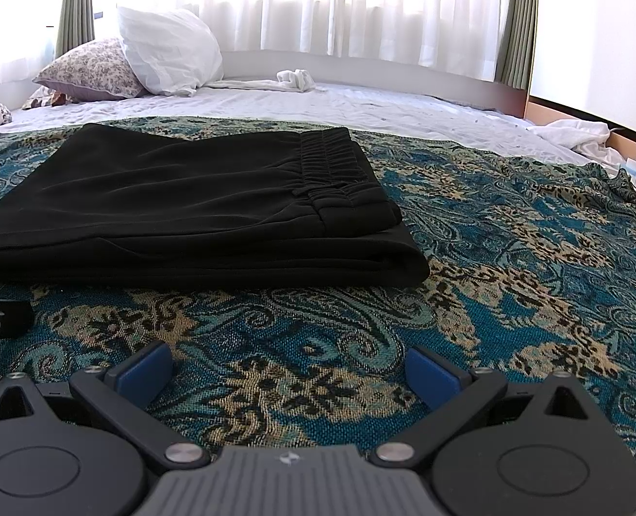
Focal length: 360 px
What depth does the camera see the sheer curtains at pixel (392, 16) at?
Looks like 139.8 cm.
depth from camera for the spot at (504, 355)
I'd say 15.8 cm.
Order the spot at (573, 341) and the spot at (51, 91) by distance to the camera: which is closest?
the spot at (573, 341)
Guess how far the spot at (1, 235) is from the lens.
It's 16.0 cm away.
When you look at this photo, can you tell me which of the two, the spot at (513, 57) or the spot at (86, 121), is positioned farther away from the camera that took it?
The spot at (513, 57) is the more distant one.
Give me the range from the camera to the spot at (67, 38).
Looks like 121.7 cm.
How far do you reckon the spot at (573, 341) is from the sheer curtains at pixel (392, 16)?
About 171.6 cm.
